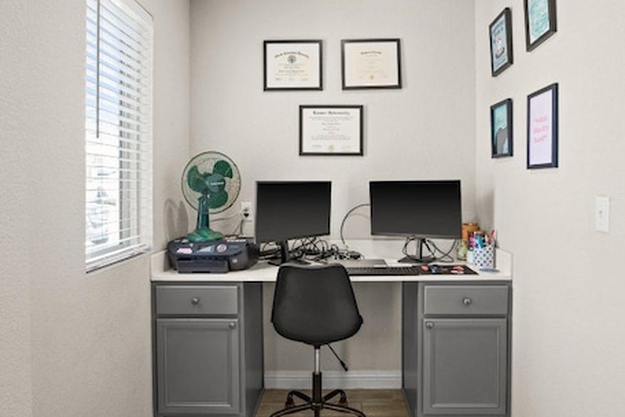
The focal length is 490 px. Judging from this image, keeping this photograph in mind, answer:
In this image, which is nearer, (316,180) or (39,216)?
(39,216)

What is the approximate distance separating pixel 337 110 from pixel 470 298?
141 cm

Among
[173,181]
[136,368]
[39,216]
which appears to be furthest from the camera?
[173,181]

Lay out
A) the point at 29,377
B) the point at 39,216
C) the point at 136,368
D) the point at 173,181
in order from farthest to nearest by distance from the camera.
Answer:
the point at 173,181 → the point at 136,368 → the point at 39,216 → the point at 29,377

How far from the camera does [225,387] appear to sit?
8.32 ft

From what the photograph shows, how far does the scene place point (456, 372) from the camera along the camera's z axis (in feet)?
8.18

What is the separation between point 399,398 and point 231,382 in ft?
3.57

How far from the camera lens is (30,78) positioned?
4.99 ft

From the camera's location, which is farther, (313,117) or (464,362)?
(313,117)

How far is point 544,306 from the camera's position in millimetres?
2062

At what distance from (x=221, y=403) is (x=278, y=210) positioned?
1.06 metres

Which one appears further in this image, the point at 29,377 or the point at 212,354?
the point at 212,354

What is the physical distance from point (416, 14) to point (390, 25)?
179 mm

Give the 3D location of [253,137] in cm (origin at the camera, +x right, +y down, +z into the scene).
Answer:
(-38, -46, 315)

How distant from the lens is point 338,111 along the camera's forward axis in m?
3.11

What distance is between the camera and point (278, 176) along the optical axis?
315cm

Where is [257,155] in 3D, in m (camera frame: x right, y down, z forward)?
(-0.35, -0.34, 3.15)

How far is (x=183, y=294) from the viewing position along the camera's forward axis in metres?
2.53

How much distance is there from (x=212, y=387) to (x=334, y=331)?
0.71m

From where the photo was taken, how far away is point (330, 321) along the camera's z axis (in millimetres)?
2364

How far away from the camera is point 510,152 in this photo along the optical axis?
8.03 feet

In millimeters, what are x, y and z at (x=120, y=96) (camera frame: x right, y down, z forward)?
(-877, -513, 2254)

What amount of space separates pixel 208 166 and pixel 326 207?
2.42 feet
